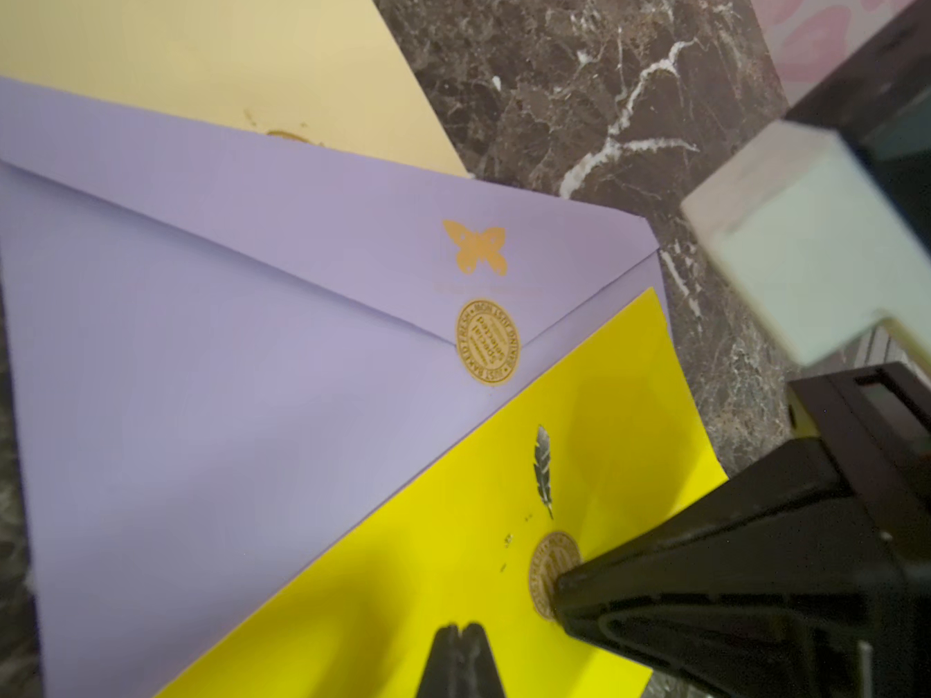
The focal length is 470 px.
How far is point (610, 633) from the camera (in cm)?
13.3
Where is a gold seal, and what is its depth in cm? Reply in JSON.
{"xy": [487, 334], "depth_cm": 14.3}
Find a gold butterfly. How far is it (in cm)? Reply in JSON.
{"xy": [478, 245], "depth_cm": 14.7}
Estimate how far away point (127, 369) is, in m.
0.09
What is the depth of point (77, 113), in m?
0.09
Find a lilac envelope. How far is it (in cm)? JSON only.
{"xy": [238, 288], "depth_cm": 10.0}
